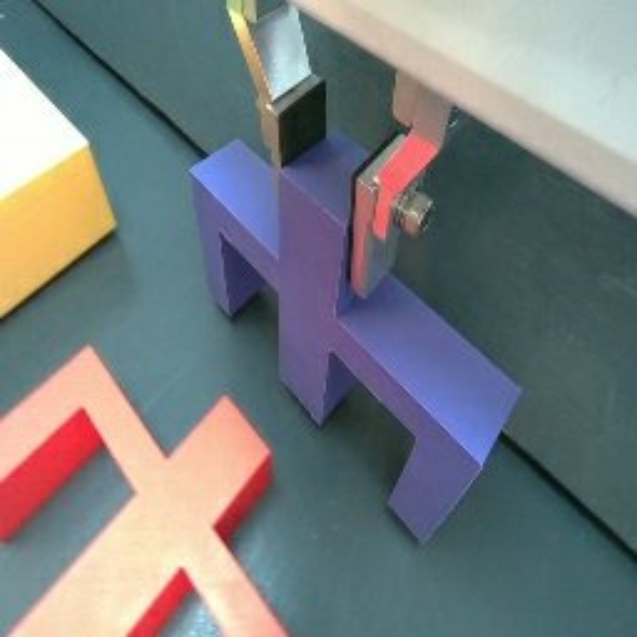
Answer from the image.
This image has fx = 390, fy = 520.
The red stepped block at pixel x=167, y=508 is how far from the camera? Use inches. 6.2
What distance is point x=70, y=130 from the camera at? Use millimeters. 220
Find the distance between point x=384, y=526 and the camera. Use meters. 0.189
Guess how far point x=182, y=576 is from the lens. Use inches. 6.1
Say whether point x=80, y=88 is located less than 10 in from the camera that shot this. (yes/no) no
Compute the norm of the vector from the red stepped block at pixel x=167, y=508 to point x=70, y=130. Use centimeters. 17.2
